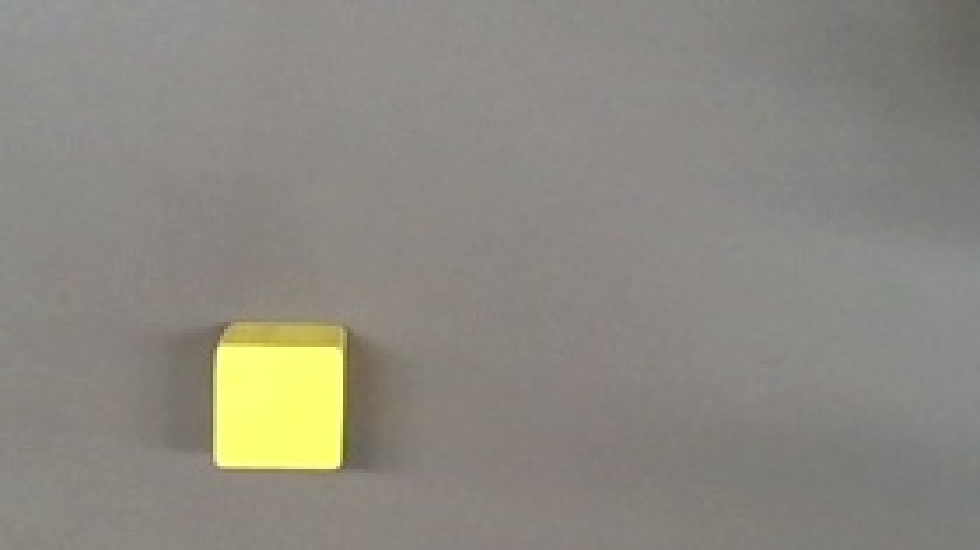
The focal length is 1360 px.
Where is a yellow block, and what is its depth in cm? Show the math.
Position in the image: (274, 401)
Endpoints: (211, 397), (348, 397)
Span in the image = 348 - 211 = 137 px
Physical span ≈ 5.3 cm
Depth = focal length * physical span / span in the image = 1360 * 5.3 / 137 = 52.6 cm
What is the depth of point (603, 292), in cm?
56.7
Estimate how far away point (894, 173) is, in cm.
56.0
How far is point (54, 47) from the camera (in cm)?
55.3
